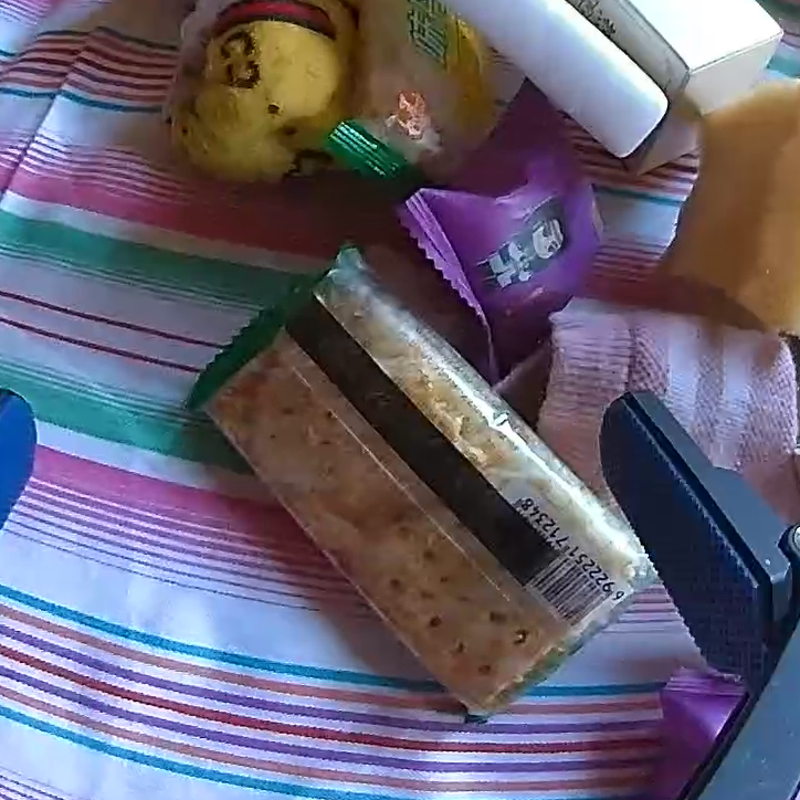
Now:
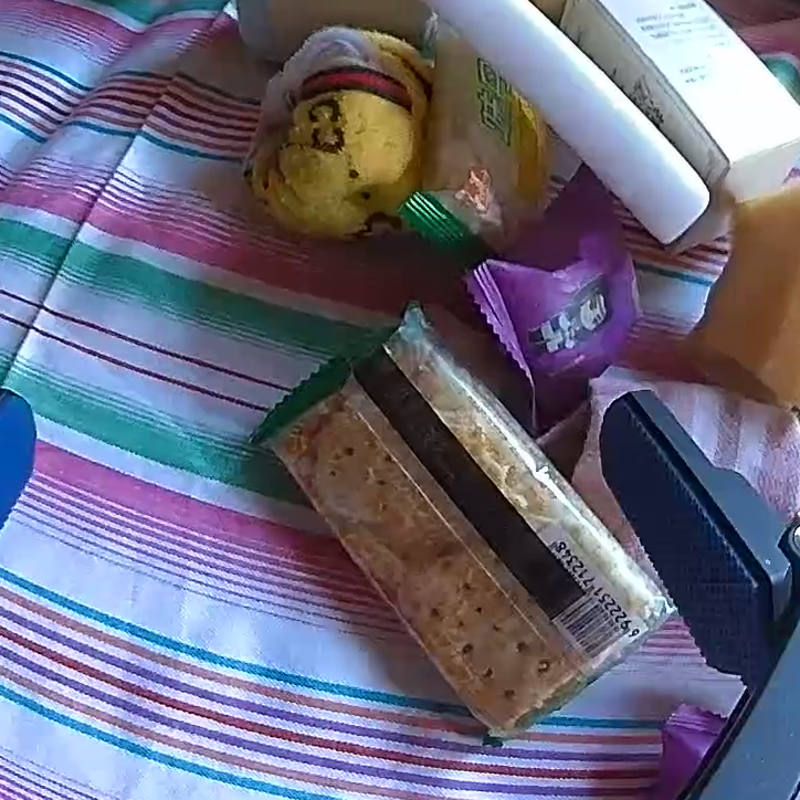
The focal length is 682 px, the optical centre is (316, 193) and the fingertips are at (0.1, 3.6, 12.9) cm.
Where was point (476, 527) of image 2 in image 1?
[433, 488]
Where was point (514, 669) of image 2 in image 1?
[488, 641]
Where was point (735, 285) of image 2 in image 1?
[707, 204]
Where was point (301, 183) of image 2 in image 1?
[219, 125]
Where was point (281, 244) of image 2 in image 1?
[206, 193]
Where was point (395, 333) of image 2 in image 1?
[326, 277]
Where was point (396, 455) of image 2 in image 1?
[337, 412]
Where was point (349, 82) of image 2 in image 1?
[263, 12]
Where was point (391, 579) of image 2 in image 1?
[345, 549]
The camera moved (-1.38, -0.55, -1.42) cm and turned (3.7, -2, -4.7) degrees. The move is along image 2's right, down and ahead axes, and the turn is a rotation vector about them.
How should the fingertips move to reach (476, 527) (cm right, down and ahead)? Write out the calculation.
Match in image 1: (433, 488)
Lens distortion: too large to triangulate
Depth by eye: about 13.7 cm
Right of the camera: about 3.6 cm
Down from the camera: about 7.5 cm
From the fingertips = (right, down, depth) - fingertips = (3.6, 7.5, 13.7) - (0.1, 3.6, 12.9) = (3.5, 3.9, 0.8) cm
If I closed now, would that point be between the fingertips? no
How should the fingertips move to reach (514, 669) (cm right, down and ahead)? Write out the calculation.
Match in image 1: (488, 641)
Lens distortion: too large to triangulate
Depth by eye: about 12.2 cm
Right of the camera: about 4.5 cm
Down from the camera: about 10.8 cm
From the fingertips = (right, down, depth) - fingertips = (4.5, 10.8, 12.2) - (0.1, 3.6, 12.9) = (4.4, 7.2, -0.7) cm
If I closed now, would that point be between the fingertips? no
